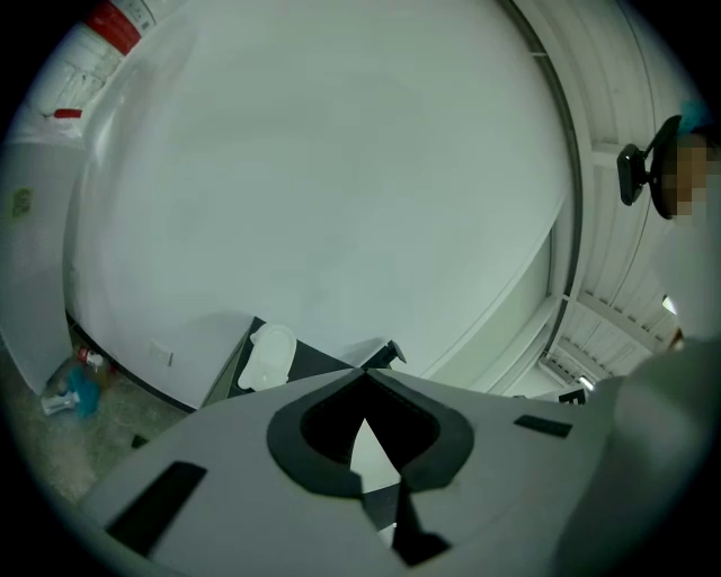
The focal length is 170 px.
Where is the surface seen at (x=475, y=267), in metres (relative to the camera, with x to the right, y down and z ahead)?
(0.434, -0.073, 0.572)

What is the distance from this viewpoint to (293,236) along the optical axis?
1.132ft

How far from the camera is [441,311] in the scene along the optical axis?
60.1 cm

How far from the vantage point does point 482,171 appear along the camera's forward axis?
0.414m

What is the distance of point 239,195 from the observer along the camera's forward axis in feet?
0.896

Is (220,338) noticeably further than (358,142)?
Yes

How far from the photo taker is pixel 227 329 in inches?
14.77

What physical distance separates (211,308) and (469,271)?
81.1 centimetres

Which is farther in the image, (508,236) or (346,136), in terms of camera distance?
(508,236)

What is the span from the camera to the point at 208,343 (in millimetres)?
368

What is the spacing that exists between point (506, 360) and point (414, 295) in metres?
2.056

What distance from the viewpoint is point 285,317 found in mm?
418

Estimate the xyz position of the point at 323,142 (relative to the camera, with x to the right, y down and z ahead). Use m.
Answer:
(-0.076, -0.294, 0.280)

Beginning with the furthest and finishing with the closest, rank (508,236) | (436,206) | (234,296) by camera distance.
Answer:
(508,236), (436,206), (234,296)

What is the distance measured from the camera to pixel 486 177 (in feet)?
1.399

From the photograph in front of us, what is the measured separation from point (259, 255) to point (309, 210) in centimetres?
14.6

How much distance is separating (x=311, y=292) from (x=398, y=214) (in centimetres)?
29.0

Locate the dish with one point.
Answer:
(267, 354)
